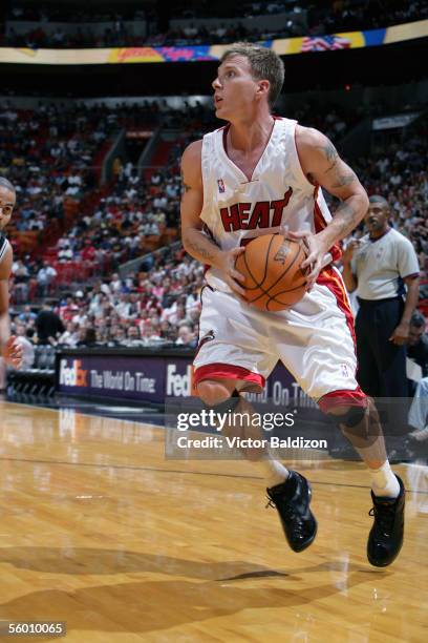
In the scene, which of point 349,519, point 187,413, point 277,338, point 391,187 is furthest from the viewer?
point 391,187

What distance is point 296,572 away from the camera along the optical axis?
11.1 feet

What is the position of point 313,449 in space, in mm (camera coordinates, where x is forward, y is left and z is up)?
(7430, -855, -1100)

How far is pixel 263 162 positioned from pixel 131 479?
287 cm

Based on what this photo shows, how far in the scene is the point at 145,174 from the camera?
27875mm

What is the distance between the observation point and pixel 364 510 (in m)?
4.67

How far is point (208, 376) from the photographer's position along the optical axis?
333 centimetres

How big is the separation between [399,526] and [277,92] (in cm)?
182

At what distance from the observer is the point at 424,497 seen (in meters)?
5.09

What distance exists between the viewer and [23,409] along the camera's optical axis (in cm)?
1167

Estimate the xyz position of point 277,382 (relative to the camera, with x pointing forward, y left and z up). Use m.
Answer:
(8.63, -0.64, -0.62)

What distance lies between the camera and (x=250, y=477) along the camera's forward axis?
5797 millimetres

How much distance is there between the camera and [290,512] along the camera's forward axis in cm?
352

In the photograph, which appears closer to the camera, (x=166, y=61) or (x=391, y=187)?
(x=391, y=187)

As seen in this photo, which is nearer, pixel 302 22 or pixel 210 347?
pixel 210 347

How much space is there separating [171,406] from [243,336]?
7200 mm

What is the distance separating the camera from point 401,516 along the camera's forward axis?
3408 millimetres

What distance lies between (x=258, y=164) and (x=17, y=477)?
10.4 feet

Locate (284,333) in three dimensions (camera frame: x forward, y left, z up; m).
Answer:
(3.41, -0.28, -0.05)

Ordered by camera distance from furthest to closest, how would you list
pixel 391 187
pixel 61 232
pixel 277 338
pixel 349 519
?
pixel 61 232 > pixel 391 187 > pixel 349 519 > pixel 277 338

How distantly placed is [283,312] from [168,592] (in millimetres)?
1131

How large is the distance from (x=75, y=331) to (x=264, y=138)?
12.1 meters

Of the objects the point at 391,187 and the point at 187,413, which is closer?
the point at 187,413
